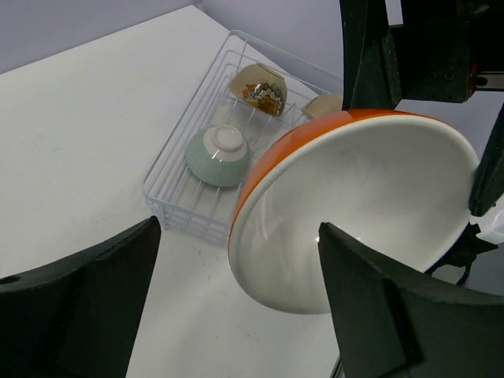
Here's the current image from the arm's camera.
How far would I have to move to get from the pale mint bowl at pixel 217,151 to the white-lined orange bowl at pixel 386,175 in a straight line? Round it.
~14 inches
So which is further, the pale mint bowl at pixel 217,151 or the white-lined orange bowl at pixel 386,175?
The pale mint bowl is more distant.
Tell me how wide the pale mint bowl at pixel 217,151 is. Round it.
I'd say 4 inches.
